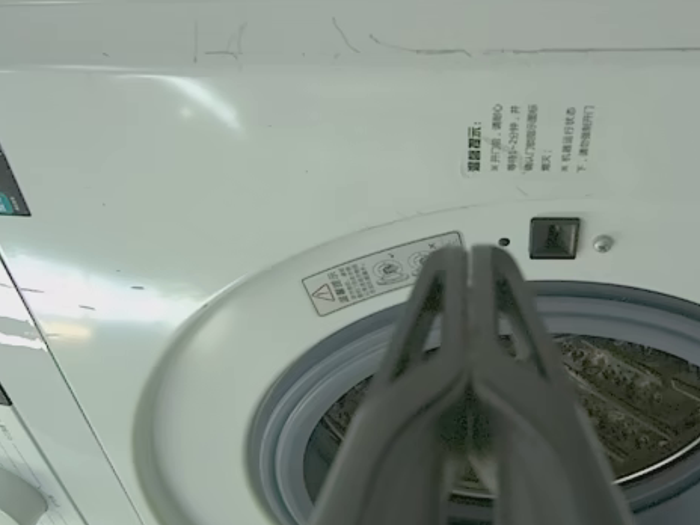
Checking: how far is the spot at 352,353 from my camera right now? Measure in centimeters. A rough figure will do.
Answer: Somewhere near 40 centimeters.
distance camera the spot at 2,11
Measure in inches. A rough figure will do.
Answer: Looks like 12 inches.
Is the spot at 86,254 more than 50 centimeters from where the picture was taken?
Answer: nope
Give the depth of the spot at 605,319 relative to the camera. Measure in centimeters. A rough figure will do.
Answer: About 36 centimeters from the camera.
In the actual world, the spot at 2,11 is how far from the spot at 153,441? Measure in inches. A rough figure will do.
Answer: It comes to 10 inches.
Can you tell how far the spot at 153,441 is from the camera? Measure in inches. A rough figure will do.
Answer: Approximately 18 inches.
